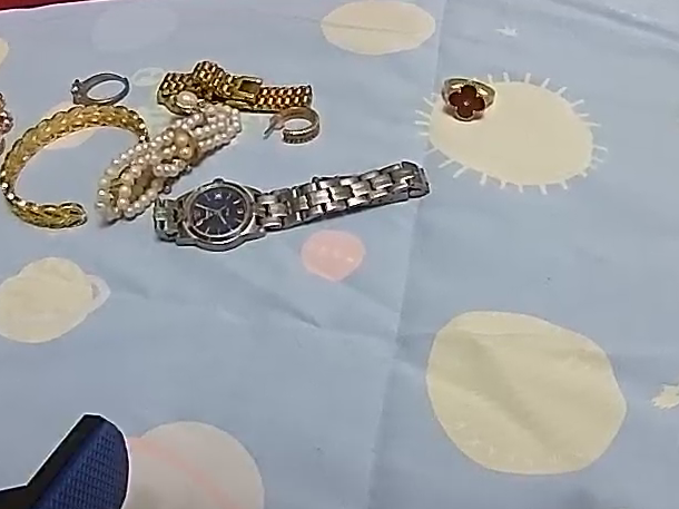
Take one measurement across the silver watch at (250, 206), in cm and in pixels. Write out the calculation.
True size ≈ 8.9 cm
Edge pixels: (156, 232), (413, 162)
Apparent size = √((413 − 156)² + (232 − 162)²) = 266 px
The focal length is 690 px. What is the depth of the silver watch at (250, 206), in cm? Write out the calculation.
Distance from the camera = focal length × true size / apparent size = 690 × 8.9 / 266 = 23.1 cm
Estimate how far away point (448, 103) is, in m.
0.26
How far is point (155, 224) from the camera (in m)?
0.21
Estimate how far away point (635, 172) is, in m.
0.24
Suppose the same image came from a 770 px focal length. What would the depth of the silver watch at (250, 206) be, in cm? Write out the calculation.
Distance from the camera = focal length × true size / apparent size = 770 × 8.9 / 266 = 25.8 cm
